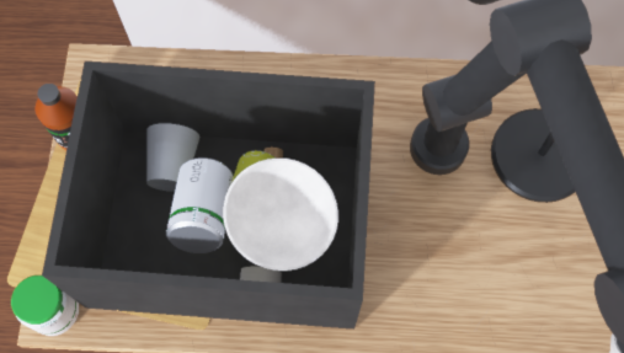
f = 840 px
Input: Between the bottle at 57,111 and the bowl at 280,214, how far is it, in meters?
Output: around 0.37 m
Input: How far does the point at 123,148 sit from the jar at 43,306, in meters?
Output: around 0.29 m
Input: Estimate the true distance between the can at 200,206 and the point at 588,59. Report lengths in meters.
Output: around 1.13 m
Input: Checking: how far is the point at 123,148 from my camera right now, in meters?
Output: around 1.34 m
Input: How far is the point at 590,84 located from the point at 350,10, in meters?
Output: around 0.96 m
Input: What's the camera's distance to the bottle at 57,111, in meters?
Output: around 1.22 m
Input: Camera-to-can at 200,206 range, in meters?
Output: around 1.08 m
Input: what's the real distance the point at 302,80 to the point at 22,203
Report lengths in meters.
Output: around 1.22 m
